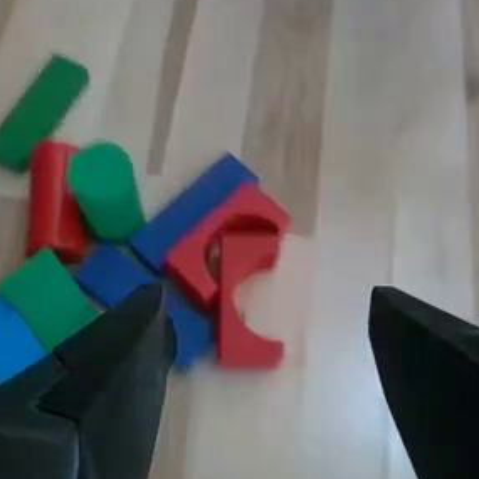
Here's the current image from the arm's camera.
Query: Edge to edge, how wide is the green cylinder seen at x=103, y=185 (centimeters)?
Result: Maybe 3 centimeters.
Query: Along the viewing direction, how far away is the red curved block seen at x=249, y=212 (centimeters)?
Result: Estimated at 27 centimeters.
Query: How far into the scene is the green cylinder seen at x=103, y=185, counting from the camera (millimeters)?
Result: I'd say 244 millimeters.
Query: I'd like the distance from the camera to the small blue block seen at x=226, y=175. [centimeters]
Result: It's 30 centimeters away.
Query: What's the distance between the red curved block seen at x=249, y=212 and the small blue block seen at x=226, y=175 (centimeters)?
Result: Just about 3 centimeters.
